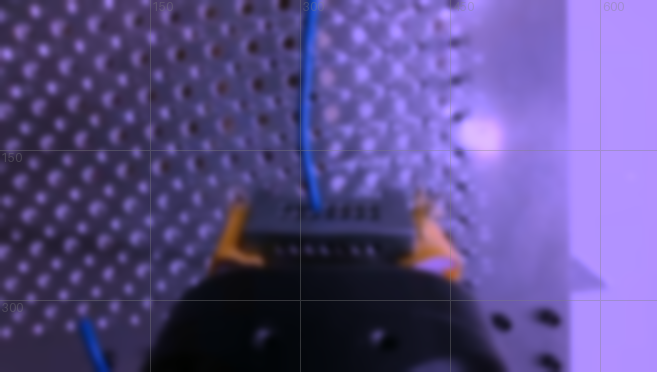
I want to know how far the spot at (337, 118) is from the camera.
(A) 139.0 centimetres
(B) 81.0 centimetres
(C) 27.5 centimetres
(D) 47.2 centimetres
(C) 27.5 centimetres
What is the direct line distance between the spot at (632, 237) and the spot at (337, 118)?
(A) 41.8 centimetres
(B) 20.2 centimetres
(B) 20.2 centimetres
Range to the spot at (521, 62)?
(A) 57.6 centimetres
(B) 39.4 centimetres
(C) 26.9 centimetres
(C) 26.9 centimetres
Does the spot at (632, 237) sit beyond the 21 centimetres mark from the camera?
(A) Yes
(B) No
(A) Yes
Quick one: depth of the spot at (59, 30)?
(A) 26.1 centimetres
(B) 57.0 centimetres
(A) 26.1 centimetres
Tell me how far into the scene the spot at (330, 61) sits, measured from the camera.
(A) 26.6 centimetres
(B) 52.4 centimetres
(A) 26.6 centimetres
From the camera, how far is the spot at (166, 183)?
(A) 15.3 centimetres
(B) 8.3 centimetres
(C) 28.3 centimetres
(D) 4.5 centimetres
(C) 28.3 centimetres
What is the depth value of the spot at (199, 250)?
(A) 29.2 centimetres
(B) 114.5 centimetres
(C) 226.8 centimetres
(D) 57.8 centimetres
(A) 29.2 centimetres
